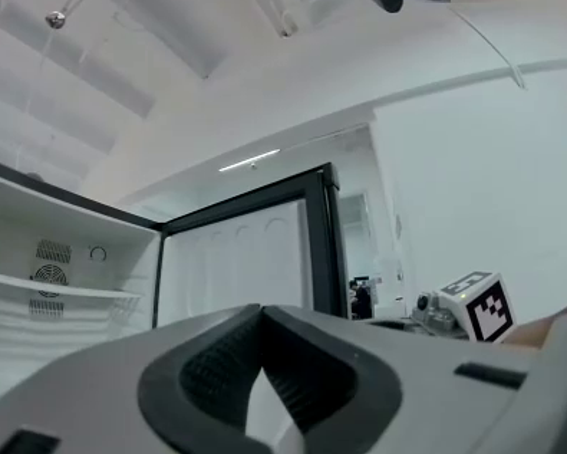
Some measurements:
(1) I need to know: is the spot at 137,242 nearer the camera than the spot at 106,124 is? (yes/no)
Solution: Yes
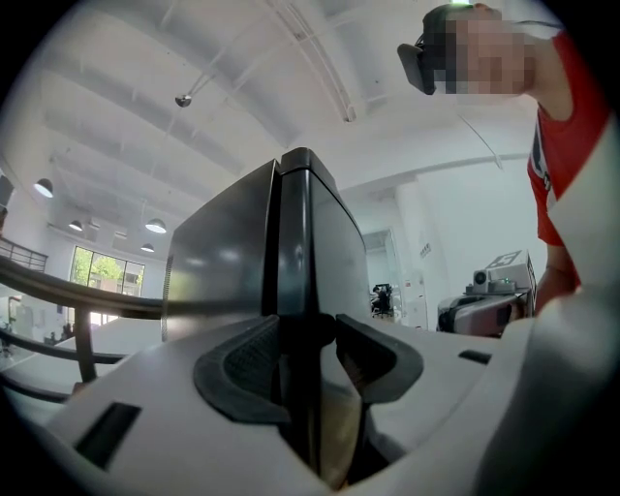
(2) I need to know: is the spot at 226,244 nearer the camera than the spot at 204,143 is? (yes/no)
Solution: Yes
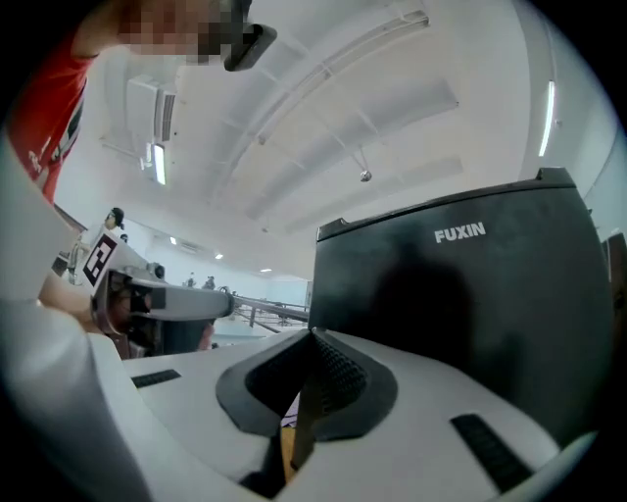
(3) I need to know: is the spot at 312,227 nearer the camera than the spot at 356,149 is? (yes/no)
Solution: No
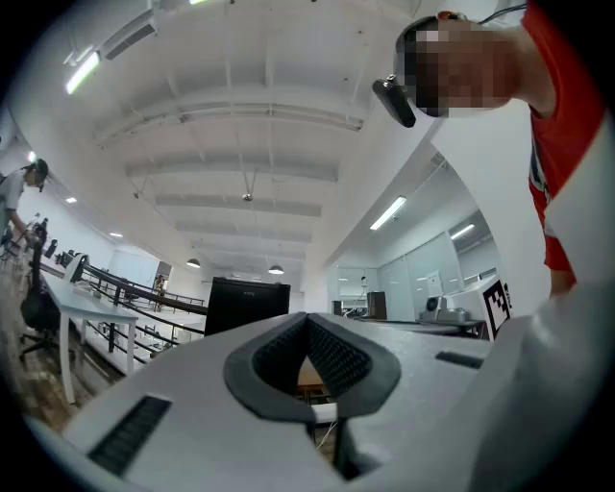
(4) I need to know: is the spot at 271,302 nearer the camera than the spot at 407,237 is? (yes/no)
Solution: Yes
